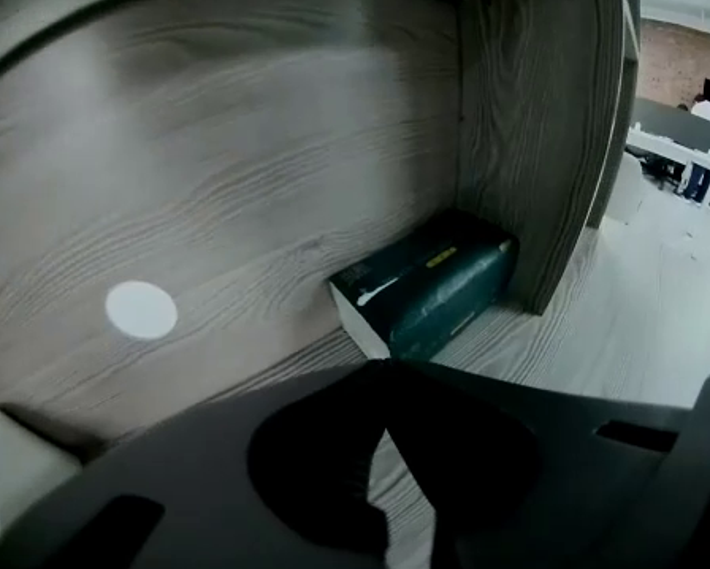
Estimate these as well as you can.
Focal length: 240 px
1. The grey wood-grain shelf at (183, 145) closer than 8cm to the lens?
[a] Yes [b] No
[b]
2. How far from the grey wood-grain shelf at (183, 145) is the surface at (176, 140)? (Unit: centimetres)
0.4cm
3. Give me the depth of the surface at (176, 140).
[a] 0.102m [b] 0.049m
[a]
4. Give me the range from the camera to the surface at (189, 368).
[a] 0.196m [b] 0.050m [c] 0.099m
[a]
